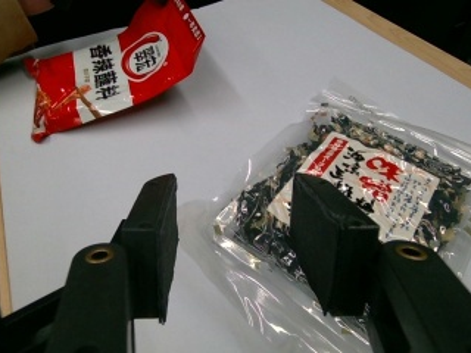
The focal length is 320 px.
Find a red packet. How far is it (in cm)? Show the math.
Location: (117, 66)
Edges: (35, 104), (199, 25)
Apparent size = √((199 − 35)² + (104 − 25)²) = 182 px
Actual size ≈ 20.0 cm
Distance from the camera = focal length × actual size ÷ apparent size = 320 × 20.0 ÷ 182 = 35.2 cm
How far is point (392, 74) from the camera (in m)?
0.383
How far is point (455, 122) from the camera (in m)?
0.331
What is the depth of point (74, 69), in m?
0.390
